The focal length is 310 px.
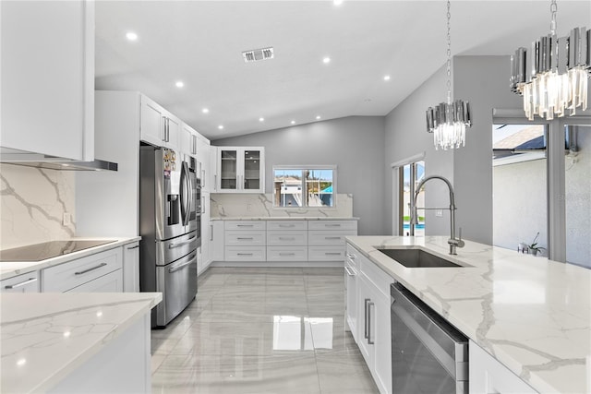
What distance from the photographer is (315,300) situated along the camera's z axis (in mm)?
3732

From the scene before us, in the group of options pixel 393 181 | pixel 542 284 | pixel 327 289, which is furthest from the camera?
pixel 393 181

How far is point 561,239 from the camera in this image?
365cm

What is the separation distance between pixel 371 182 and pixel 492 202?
273 centimetres

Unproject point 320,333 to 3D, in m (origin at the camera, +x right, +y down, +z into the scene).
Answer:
(0.23, 1.25, 2.80)

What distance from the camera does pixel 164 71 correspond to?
10.3 feet

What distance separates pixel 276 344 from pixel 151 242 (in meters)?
1.48

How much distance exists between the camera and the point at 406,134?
4.95m

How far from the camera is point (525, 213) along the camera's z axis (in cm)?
377

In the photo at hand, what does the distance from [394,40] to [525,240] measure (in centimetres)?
290

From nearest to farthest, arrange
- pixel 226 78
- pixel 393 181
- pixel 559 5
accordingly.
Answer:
pixel 559 5 → pixel 226 78 → pixel 393 181

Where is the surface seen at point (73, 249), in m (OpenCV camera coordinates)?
(-1.55, 0.37, 2.13)

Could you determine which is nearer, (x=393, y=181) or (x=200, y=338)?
(x=200, y=338)

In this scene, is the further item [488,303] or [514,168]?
[514,168]

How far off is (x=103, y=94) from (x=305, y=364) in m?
2.89

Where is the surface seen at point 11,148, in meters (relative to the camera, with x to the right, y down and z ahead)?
(-0.79, -0.14, 0.85)

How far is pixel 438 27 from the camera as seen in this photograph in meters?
2.94

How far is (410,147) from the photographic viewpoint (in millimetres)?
4781

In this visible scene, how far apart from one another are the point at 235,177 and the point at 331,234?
2.11 meters

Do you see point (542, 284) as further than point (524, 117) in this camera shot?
No

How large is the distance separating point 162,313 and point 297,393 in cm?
157

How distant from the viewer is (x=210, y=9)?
229 centimetres

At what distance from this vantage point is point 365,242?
2.43 m
